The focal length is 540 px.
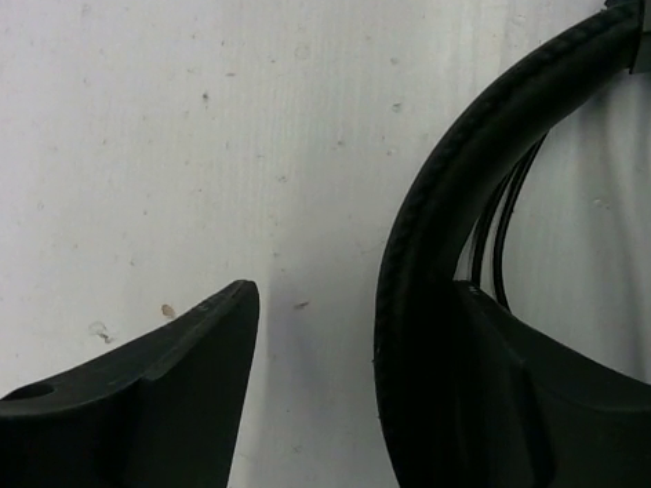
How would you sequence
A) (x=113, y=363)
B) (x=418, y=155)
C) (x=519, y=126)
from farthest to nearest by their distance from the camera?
1. (x=418, y=155)
2. (x=519, y=126)
3. (x=113, y=363)

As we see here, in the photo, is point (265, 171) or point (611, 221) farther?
point (265, 171)

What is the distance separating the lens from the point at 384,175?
0.507 feet

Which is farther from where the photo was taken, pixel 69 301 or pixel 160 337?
pixel 69 301

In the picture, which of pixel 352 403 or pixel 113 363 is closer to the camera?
pixel 113 363

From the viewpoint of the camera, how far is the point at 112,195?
0.185 m

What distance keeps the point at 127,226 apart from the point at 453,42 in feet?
0.388

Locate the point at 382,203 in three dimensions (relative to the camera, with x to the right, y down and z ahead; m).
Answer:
(0.017, -0.012, 0.155)

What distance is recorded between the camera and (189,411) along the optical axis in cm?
10.5

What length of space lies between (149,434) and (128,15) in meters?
0.145

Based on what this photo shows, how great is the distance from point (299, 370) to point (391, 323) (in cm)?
4.7

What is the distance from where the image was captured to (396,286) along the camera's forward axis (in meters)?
0.128

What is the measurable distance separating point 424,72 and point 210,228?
81 mm

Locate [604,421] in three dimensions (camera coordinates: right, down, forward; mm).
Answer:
(28, 18, 51)

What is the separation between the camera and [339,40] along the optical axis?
15.7cm

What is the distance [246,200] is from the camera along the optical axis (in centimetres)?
16.9

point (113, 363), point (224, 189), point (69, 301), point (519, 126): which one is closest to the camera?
point (113, 363)

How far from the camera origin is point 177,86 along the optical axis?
0.175 meters

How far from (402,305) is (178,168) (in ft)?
0.294

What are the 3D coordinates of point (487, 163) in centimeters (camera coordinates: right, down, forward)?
(3.7, -1.9, 12.1)

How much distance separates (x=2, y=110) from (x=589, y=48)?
19.2cm

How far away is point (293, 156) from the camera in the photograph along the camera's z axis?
0.536 ft

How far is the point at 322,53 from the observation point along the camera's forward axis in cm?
15.9
